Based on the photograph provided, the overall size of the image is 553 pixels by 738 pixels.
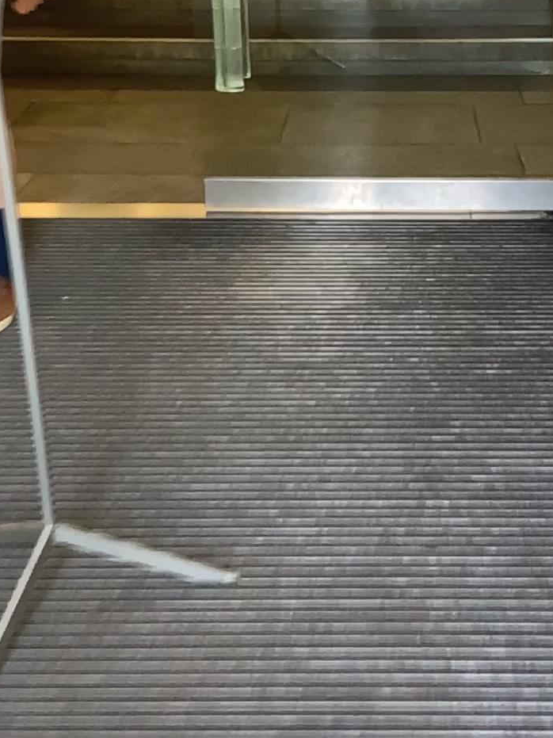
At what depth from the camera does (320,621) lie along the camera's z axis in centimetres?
226

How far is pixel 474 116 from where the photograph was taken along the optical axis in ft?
15.6

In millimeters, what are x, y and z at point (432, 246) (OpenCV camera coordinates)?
(473, -370, 3808)

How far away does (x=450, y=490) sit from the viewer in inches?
103

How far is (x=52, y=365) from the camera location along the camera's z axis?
317 cm

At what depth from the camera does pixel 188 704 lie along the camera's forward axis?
2.10m

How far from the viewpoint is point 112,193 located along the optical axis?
4260 mm

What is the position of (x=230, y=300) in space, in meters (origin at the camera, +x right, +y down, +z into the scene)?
(-0.12, -0.19, 3.51)

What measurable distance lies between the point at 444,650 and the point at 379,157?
255cm

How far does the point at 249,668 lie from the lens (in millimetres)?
2166

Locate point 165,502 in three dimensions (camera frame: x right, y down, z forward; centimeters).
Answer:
(-22, 26, 261)

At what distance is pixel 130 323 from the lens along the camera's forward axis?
3.39 m

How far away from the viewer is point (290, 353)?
3.19 meters
